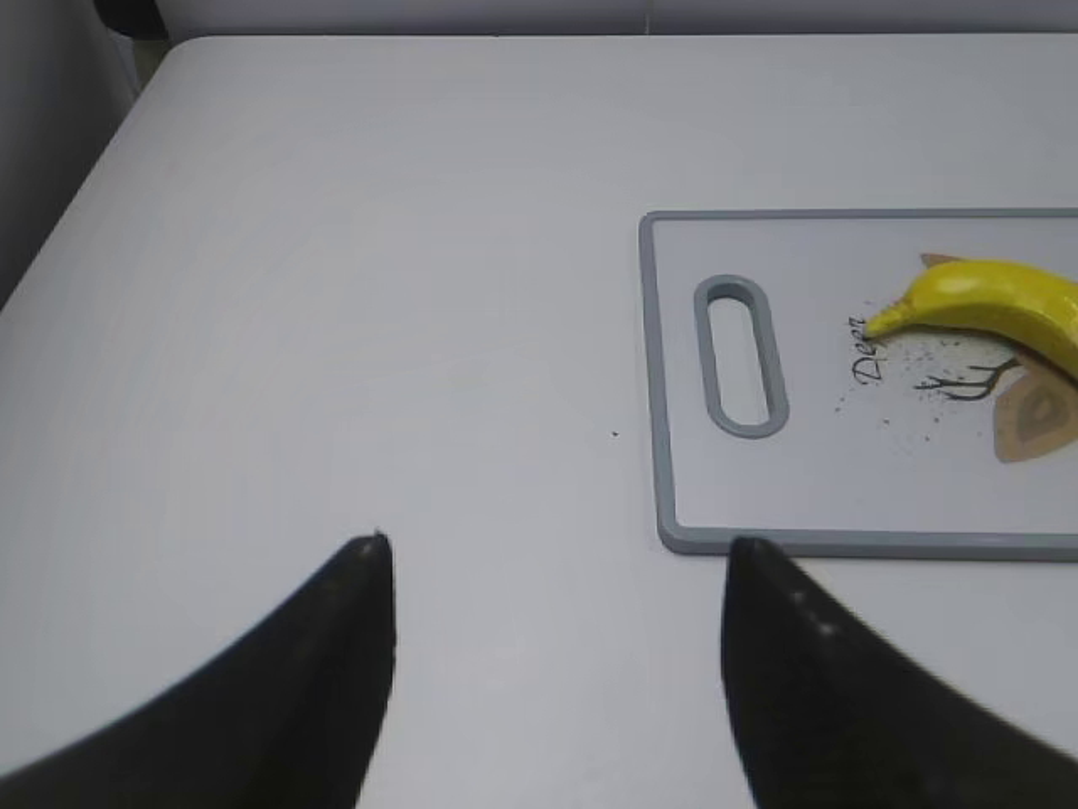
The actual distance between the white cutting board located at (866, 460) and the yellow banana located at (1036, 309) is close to 0.118 m.
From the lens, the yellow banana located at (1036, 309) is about 0.410 m away.
